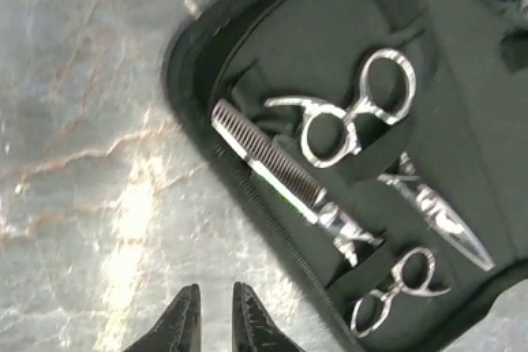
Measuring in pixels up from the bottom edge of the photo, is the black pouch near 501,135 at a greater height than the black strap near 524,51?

no

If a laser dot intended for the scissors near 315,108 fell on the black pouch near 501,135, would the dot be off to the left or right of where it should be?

right

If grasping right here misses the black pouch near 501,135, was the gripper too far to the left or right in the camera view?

left

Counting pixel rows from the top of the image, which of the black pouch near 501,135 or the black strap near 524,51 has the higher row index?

the black pouch

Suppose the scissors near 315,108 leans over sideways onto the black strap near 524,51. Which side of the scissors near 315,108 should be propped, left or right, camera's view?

right

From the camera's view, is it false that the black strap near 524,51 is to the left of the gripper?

yes

